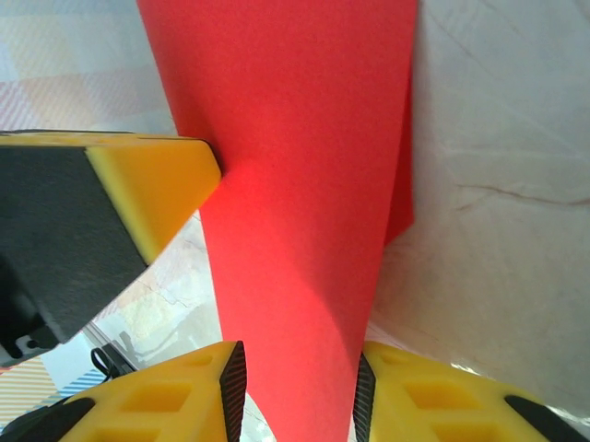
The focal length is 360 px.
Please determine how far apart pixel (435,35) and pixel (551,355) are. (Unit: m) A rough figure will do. Around 0.06 meters, point to point.
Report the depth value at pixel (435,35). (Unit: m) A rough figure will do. 0.06 meters or so.
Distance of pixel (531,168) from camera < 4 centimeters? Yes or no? no
